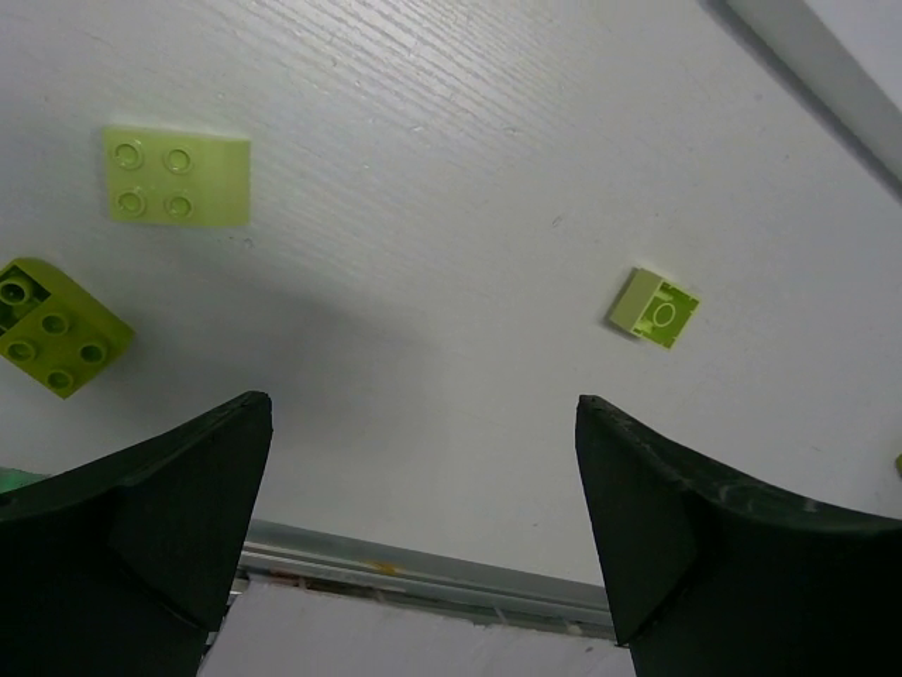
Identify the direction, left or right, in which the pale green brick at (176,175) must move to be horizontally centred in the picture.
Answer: right
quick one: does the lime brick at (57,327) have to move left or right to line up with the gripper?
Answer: right
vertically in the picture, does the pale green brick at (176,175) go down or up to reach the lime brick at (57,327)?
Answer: down
